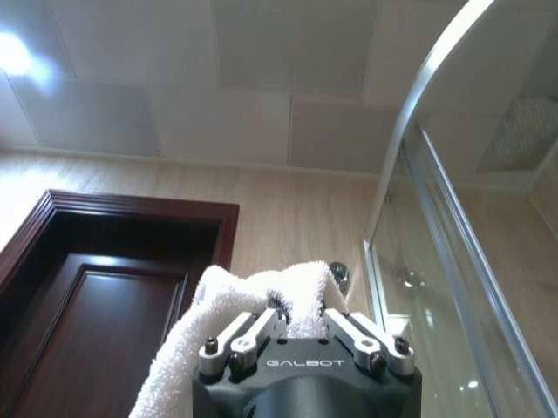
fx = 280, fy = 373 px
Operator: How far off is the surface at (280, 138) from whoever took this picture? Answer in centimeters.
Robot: 129 centimeters from the camera.
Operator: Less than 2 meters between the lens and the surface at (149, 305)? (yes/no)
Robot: yes
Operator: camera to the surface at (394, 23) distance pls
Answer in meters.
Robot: That's 1.02 meters.
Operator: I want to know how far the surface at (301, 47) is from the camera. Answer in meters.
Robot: Looks like 1.08 meters.
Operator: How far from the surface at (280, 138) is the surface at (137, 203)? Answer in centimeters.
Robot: Around 65 centimeters.
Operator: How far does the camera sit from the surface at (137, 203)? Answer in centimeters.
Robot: That's 118 centimeters.
